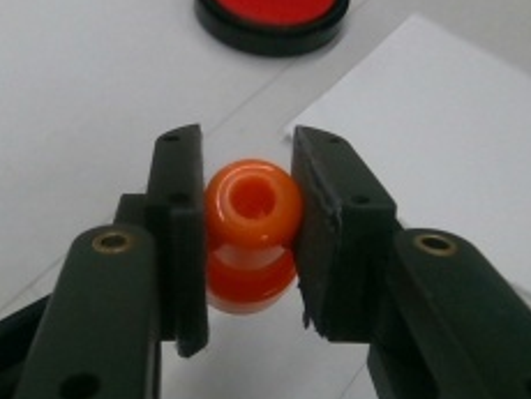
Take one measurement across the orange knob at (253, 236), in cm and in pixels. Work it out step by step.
Real span ≈ 3.2 cm
Endpoints: (253, 160), (253, 310)
Span in pixels = 310 − 160 = 150 px
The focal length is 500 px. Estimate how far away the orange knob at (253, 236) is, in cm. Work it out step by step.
Distance = focal length × real span ÷ span in pixels = 500 × 3.2 ÷ 150 = 10.7 cm
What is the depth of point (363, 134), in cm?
18.9
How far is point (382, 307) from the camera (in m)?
0.081
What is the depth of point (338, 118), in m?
0.193
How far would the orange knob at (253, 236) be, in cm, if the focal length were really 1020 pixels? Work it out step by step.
Distance = focal length × real span ÷ span in pixels = 1020 × 3.2 ÷ 150 = 21.8 cm
